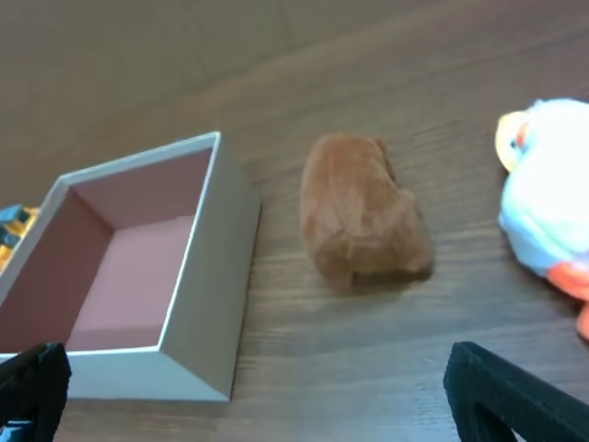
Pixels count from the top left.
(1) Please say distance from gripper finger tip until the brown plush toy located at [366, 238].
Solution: about 17.2 cm
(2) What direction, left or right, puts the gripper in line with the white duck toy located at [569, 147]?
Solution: right
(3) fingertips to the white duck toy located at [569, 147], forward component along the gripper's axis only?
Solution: about 14.9 cm
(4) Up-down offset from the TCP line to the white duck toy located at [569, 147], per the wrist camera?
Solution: 1.5 cm up
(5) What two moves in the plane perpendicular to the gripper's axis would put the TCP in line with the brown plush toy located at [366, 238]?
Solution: 7.1 cm right, 4.3 cm down
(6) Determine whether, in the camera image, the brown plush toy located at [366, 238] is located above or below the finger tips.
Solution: above
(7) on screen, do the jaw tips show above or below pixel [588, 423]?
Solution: above
